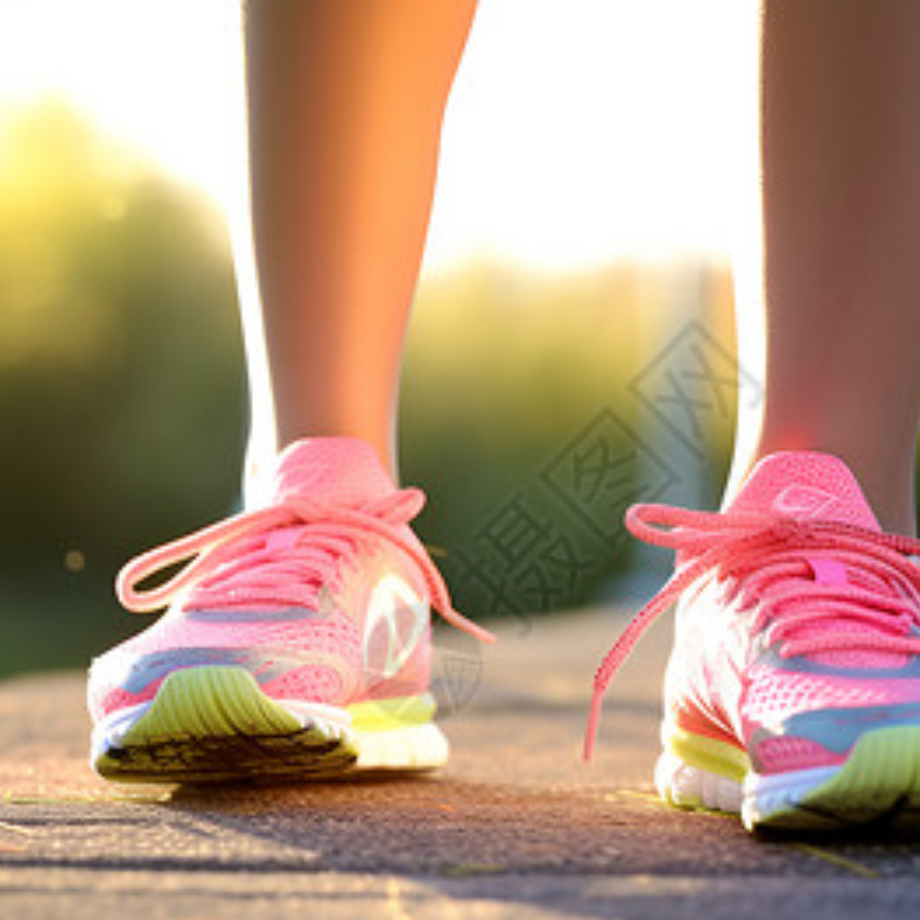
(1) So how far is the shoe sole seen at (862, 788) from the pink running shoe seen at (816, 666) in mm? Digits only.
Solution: 75
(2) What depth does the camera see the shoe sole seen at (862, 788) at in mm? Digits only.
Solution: 901
